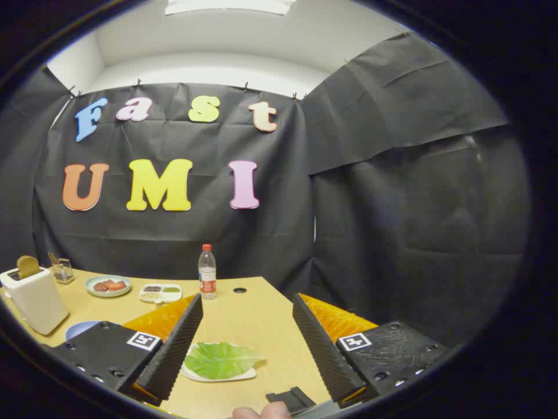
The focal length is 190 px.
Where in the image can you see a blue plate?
(79, 330)

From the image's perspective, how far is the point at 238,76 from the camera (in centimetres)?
106.4

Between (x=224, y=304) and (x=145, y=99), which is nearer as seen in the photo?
(x=224, y=304)

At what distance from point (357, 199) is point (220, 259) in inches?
31.06

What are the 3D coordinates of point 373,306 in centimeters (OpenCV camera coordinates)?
(43.5, 47.8, 63.7)

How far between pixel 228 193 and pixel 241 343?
2.815 ft

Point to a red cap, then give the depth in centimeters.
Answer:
(207, 248), 60.2 centimeters

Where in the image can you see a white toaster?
(34, 298)

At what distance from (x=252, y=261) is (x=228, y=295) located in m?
0.417

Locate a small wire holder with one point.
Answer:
(63,270)

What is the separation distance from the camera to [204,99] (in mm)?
986

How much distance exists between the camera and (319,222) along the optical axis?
1085 mm

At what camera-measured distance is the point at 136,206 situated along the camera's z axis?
776 millimetres

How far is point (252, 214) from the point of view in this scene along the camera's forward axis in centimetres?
106.8

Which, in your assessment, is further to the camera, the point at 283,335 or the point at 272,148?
the point at 272,148

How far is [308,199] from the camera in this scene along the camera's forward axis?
1139mm

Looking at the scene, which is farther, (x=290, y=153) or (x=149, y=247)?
(x=290, y=153)

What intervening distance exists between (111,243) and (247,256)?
2.590 feet

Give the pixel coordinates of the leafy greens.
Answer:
(220, 359)

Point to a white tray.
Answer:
[243,376]

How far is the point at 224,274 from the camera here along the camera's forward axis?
957mm

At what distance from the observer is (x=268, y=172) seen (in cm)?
110.1

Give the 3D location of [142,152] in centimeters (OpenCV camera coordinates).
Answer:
(-75.9, -38.5, 80.7)
